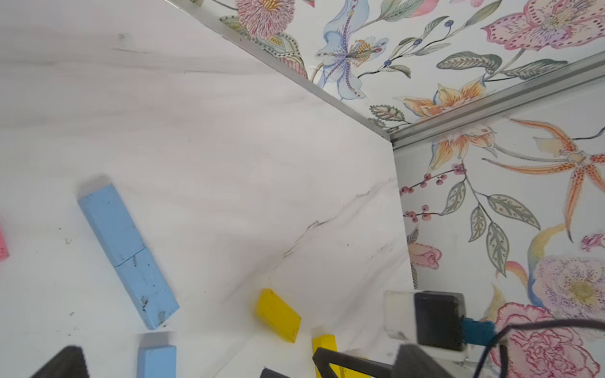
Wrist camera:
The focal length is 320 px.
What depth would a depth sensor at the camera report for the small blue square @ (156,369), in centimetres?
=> 25.0 centimeters.
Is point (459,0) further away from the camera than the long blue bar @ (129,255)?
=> Yes.
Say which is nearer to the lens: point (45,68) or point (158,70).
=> Point (45,68).
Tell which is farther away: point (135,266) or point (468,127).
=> Point (468,127).
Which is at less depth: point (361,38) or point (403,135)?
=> Point (361,38).
